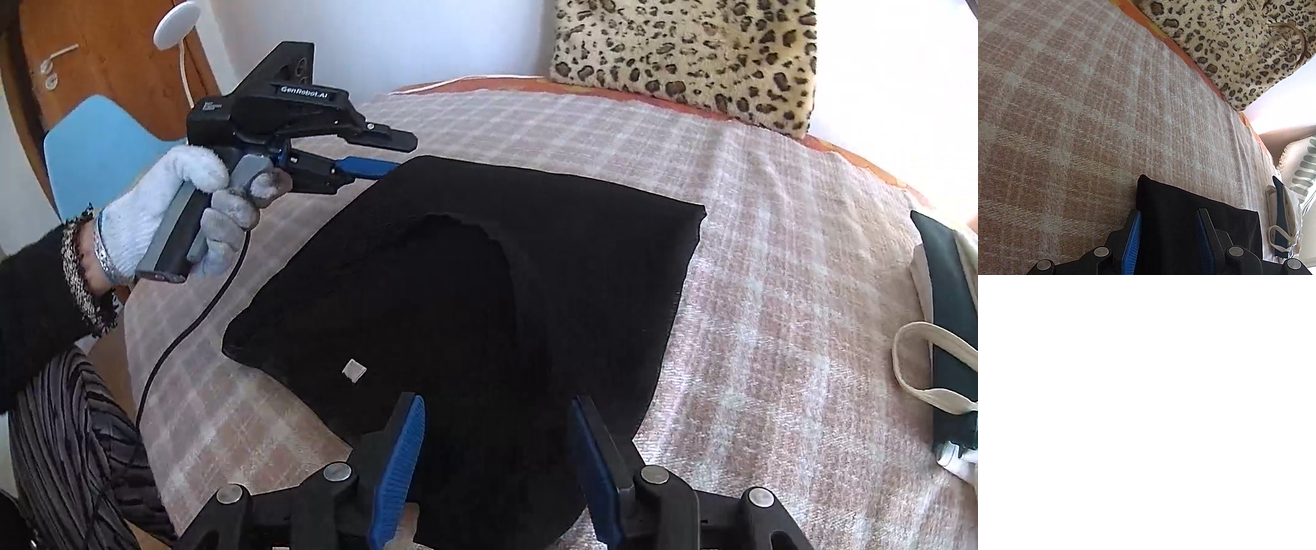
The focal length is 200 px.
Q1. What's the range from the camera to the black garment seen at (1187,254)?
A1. Maybe 125 mm.

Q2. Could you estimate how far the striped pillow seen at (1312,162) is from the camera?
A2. Close to 685 mm.

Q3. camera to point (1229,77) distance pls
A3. Around 389 mm.

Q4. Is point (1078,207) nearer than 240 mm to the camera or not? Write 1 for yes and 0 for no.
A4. 1

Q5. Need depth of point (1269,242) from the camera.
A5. Around 328 mm.

